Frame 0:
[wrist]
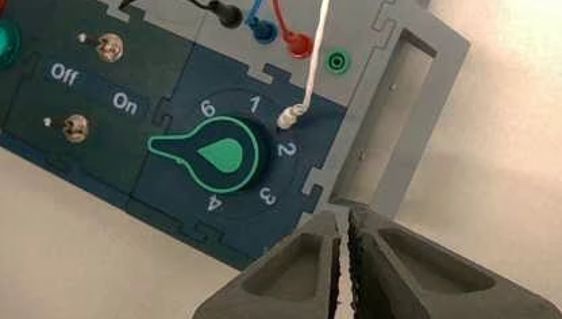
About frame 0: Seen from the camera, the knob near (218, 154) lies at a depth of 31.6 cm.
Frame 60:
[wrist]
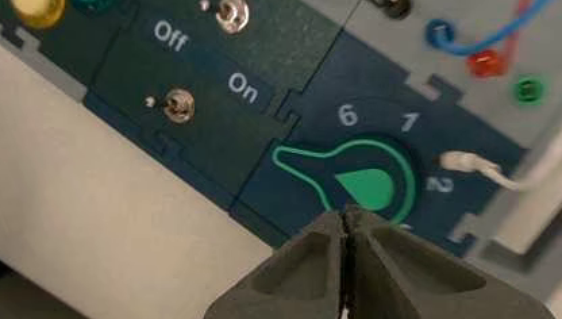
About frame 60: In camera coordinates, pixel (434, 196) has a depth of 26.4 cm.
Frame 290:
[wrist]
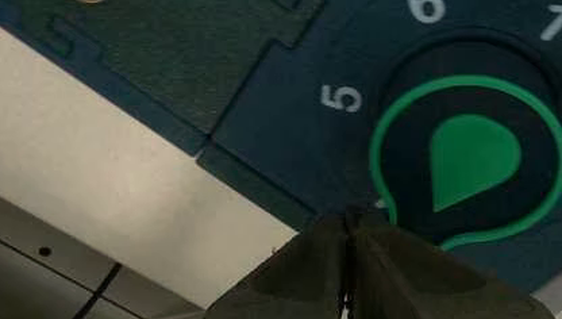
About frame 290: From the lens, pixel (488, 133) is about 11.7 cm away.
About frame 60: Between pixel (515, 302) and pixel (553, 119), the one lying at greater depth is pixel (553, 119).
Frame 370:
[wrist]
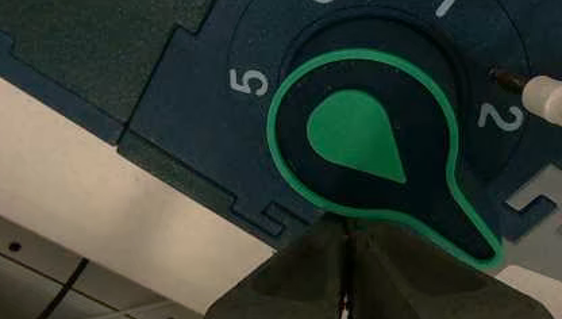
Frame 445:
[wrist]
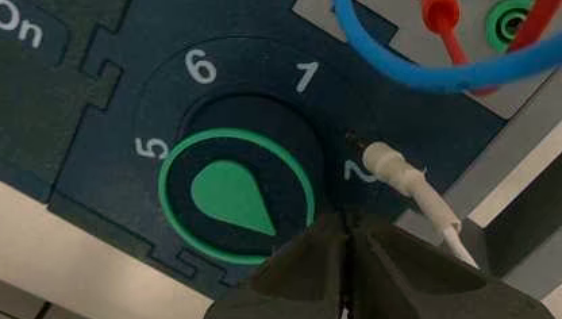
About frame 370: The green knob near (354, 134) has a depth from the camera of 12.3 cm.
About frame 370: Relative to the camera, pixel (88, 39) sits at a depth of 15.2 cm.
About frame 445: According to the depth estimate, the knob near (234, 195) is 14.9 cm from the camera.
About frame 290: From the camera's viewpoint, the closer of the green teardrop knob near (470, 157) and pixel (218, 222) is the green teardrop knob near (470, 157).
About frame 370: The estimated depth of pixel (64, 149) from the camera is 29.8 cm.
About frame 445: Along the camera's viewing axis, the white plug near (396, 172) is 12.9 cm out.
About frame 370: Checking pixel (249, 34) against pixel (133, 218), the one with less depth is pixel (249, 34).
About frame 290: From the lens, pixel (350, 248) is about 12.2 cm away.
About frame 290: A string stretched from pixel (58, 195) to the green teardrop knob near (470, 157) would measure 26.5 cm.
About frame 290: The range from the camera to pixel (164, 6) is 14.7 cm.
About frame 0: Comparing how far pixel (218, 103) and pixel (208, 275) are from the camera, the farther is pixel (208, 275).
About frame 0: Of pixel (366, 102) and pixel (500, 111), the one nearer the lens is pixel (366, 102).
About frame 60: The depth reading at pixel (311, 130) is 27.7 cm.
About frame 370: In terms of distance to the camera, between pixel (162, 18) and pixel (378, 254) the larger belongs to pixel (162, 18).
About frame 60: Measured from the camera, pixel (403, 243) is 11.0 cm away.
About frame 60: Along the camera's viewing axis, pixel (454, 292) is 9.0 cm out.
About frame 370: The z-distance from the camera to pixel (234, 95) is 15.0 cm.
